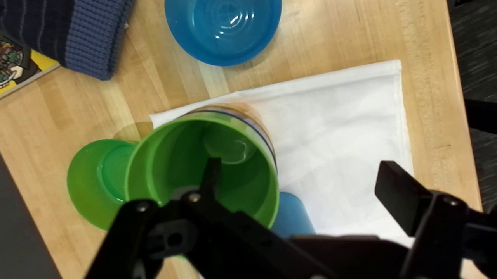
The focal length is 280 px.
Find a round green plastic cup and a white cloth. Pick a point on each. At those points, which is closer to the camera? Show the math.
Round green plastic cup: at (99, 163), depth ≈ 38.5 cm
White cloth: at (332, 113), depth ≈ 34.8 cm
Depths: 34.8 < 38.5
Closer: white cloth
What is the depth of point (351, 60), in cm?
33.3
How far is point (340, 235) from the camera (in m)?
0.384
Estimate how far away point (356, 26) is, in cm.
32.4
